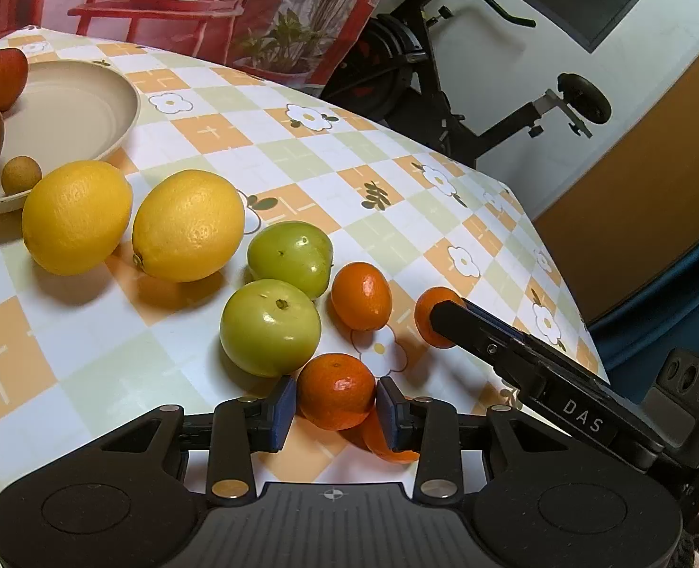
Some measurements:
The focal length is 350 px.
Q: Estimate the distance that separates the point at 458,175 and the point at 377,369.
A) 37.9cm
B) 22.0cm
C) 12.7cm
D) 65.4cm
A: A) 37.9cm
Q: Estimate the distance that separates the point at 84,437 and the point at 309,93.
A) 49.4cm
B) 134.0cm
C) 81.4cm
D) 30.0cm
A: B) 134.0cm
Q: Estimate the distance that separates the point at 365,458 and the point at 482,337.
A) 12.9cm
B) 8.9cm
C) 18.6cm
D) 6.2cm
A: B) 8.9cm
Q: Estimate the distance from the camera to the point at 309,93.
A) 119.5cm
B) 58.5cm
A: A) 119.5cm
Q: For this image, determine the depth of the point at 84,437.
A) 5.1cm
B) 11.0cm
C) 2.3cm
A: B) 11.0cm
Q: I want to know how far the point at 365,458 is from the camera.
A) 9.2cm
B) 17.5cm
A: B) 17.5cm
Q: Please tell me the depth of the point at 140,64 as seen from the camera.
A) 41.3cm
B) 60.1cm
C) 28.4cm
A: C) 28.4cm
